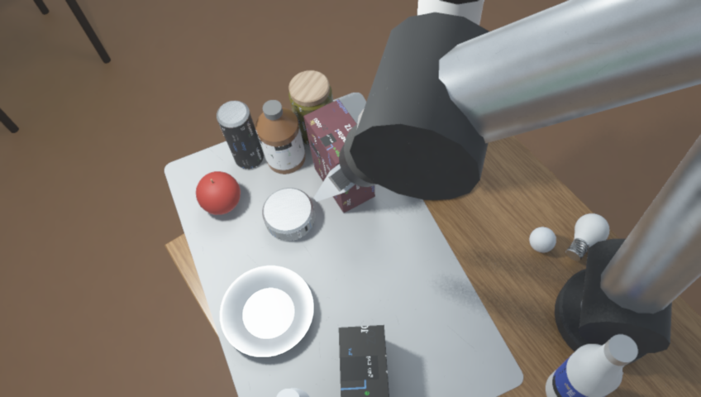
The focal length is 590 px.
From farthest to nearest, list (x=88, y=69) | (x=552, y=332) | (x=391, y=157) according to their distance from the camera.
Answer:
(x=88, y=69), (x=552, y=332), (x=391, y=157)

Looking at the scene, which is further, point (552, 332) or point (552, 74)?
point (552, 332)

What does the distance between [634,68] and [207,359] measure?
137.6 centimetres

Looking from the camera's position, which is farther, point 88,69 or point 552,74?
point 88,69

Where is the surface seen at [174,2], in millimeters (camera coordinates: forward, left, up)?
(2192, 652, 725)

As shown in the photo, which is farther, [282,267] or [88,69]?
[88,69]

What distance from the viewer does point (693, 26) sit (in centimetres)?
35.8

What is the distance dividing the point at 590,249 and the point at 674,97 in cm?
128.6

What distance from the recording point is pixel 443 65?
46.5 centimetres

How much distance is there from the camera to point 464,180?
485 millimetres

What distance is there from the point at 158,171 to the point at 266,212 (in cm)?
98.2

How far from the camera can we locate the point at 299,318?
90.3 cm

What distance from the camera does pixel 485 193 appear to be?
1.001 m

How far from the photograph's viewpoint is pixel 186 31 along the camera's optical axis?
211.6 centimetres

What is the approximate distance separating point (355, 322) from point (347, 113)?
1.044 feet

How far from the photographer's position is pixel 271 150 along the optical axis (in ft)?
3.220

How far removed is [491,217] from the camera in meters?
0.980

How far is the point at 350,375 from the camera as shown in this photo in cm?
79.4

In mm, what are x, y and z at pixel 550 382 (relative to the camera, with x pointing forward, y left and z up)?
(821, -276, -255)

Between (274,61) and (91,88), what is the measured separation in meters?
0.625

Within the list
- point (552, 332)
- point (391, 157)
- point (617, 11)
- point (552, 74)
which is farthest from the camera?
point (552, 332)

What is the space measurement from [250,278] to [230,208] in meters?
0.125

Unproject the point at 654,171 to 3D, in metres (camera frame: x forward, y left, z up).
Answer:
(1.730, -0.885, 0.078)
